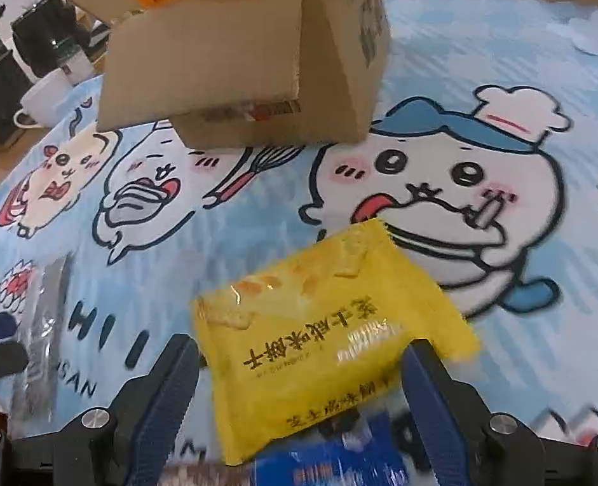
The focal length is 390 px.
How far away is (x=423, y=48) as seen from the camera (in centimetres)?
28.2

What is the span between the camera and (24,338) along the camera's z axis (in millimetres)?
209

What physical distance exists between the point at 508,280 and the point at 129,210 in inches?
9.63

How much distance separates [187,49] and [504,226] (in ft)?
0.564

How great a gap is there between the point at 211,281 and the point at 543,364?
0.524ft

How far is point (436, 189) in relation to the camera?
0.190 m

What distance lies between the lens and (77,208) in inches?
11.76

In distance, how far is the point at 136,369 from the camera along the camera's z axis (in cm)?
17.8

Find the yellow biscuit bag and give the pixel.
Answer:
[330, 339]

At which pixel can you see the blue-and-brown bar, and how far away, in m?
(271, 485), 0.113 m

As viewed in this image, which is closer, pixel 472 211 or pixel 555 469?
pixel 555 469

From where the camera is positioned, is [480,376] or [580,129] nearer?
[480,376]

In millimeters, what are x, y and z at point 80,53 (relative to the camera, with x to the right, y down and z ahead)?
(-357, -310, 514)

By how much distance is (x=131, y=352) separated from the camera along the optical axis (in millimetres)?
186

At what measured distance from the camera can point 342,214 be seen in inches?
7.86

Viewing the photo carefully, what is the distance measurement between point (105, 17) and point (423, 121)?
216 mm

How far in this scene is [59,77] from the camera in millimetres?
448

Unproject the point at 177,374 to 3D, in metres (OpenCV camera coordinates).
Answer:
(-0.033, 0.035, 0.097)

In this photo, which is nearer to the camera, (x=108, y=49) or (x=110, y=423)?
(x=110, y=423)
